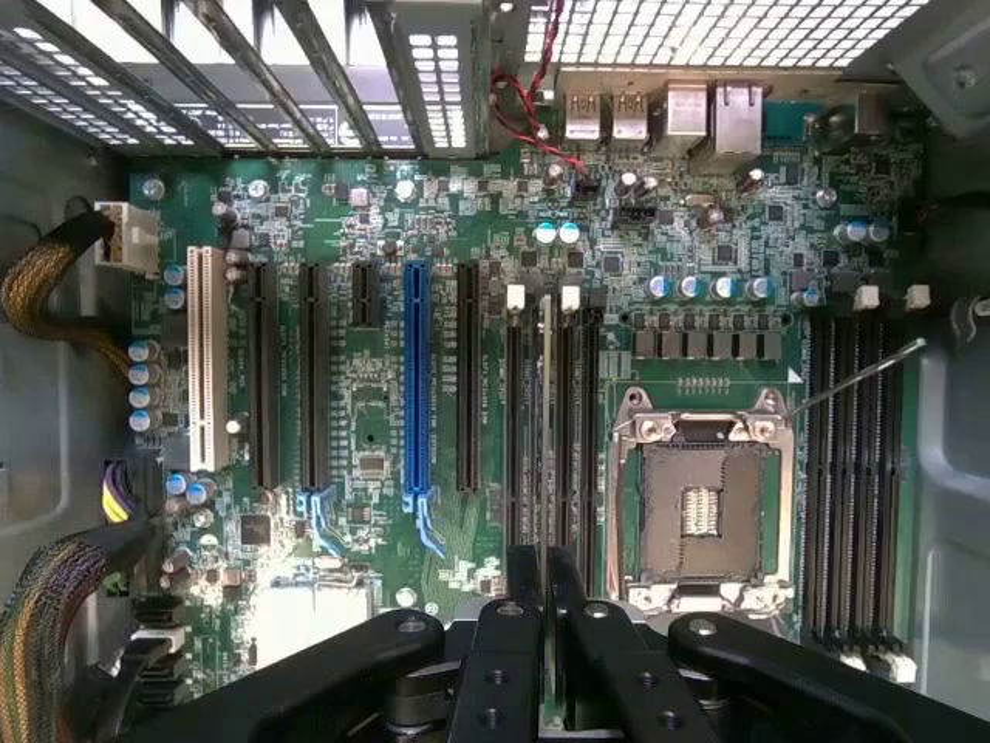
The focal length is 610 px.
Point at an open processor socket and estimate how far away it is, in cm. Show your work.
Pixel: (699, 502)
Edges: (607, 502), (792, 504)
Size in pixels = sqrt((792 - 607)^2 + (504 - 502)^2) = 185 px
Actual size: about 7.7 cm
Distance = focal length * actual size / size in pixels = 610 * 7.7 / 185 = 25.4 cm
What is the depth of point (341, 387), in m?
0.25
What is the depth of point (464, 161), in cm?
24.4
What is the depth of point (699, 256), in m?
0.25
